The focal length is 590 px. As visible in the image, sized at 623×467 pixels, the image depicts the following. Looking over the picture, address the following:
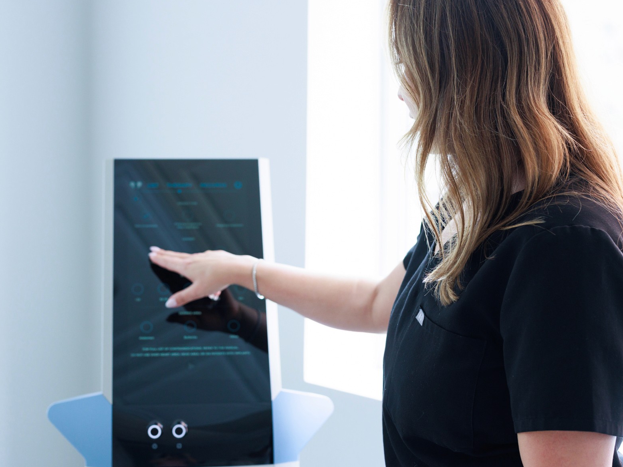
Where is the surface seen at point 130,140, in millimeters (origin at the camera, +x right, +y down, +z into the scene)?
(-671, -344, 2167)

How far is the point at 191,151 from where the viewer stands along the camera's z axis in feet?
6.49

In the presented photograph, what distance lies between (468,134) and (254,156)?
45.5 inches

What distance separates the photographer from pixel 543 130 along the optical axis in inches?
28.2

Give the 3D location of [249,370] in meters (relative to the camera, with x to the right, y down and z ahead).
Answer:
(-0.12, 0.26, 1.11)

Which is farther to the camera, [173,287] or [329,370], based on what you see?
[329,370]

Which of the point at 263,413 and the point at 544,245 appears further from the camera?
the point at 263,413

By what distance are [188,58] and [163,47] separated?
142 mm

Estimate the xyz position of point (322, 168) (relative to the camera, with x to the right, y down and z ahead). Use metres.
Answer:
(0.03, -0.19, 1.78)

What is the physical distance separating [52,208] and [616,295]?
194cm

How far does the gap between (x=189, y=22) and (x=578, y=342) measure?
172 centimetres

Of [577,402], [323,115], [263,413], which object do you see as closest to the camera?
[577,402]

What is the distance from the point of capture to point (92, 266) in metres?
2.27

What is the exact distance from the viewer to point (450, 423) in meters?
0.74

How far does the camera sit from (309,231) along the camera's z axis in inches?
68.4

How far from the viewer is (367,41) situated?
6.13 feet

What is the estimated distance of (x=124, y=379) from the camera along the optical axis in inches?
42.9

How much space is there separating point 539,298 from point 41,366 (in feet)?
6.31

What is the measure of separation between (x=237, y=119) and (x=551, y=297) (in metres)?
1.38

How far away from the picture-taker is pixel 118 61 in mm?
2171

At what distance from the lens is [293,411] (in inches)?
43.8

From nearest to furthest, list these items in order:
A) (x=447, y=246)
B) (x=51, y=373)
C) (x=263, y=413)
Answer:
(x=447, y=246) → (x=263, y=413) → (x=51, y=373)
